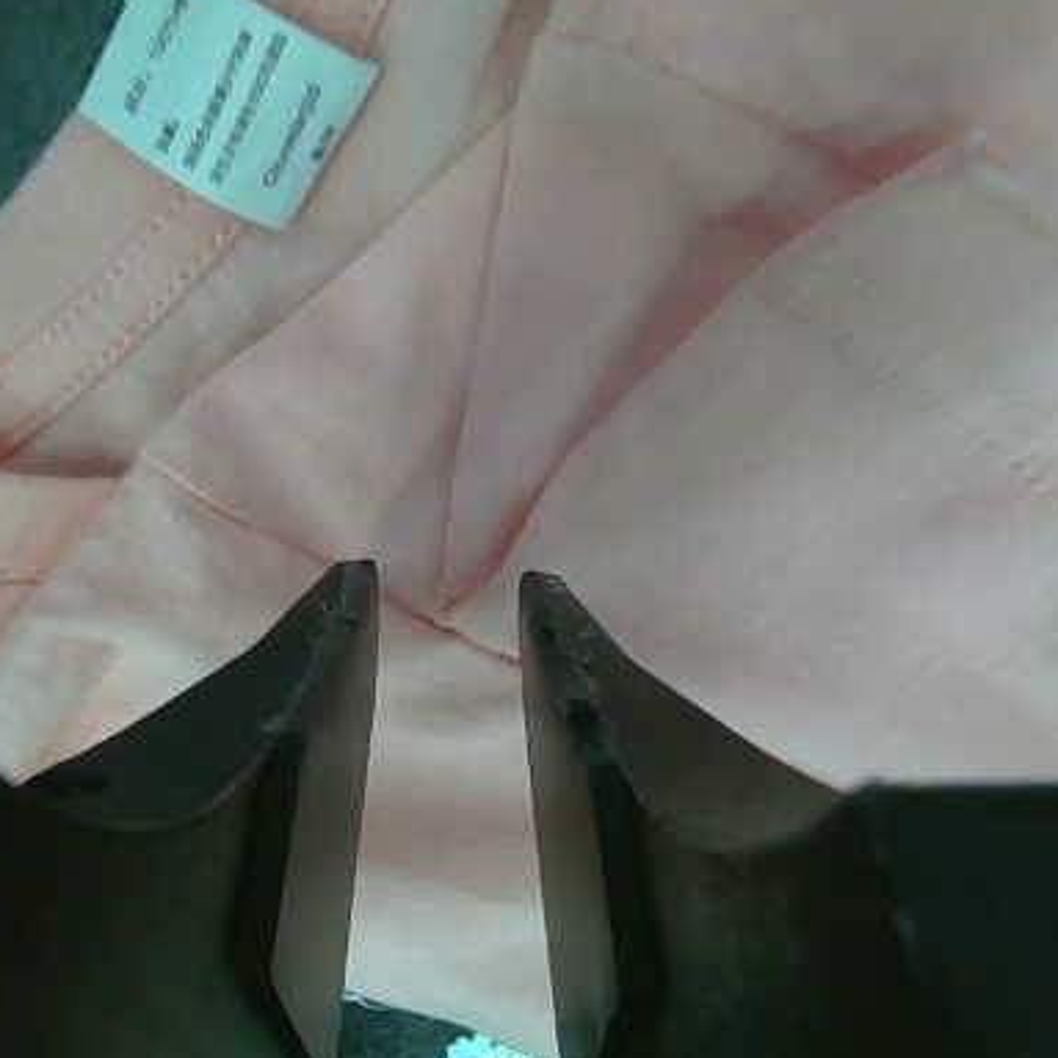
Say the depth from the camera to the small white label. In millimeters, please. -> 140 mm.
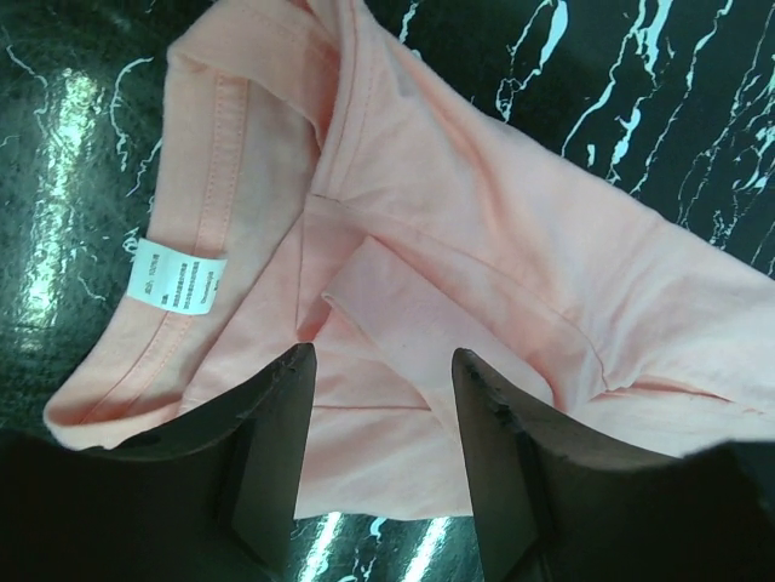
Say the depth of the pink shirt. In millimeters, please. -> 202 mm.
